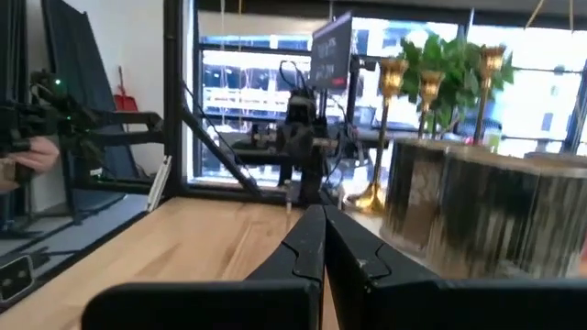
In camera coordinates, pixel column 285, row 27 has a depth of 138.3 inches.
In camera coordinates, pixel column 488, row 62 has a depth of 13.9 inches.
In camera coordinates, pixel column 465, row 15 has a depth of 130.7 inches.
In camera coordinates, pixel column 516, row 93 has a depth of 136.4 inches.
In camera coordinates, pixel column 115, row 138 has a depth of 32.0 inches.
